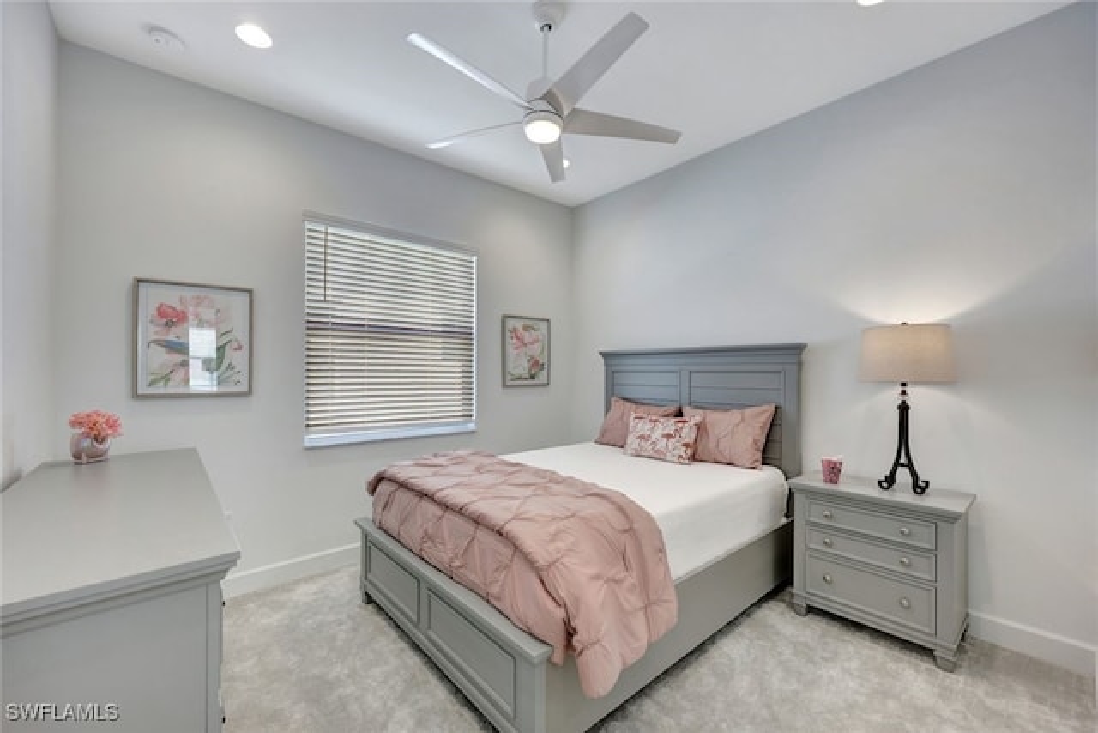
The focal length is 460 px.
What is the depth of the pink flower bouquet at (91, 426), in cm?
198.4
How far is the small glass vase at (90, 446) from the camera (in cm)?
195.6
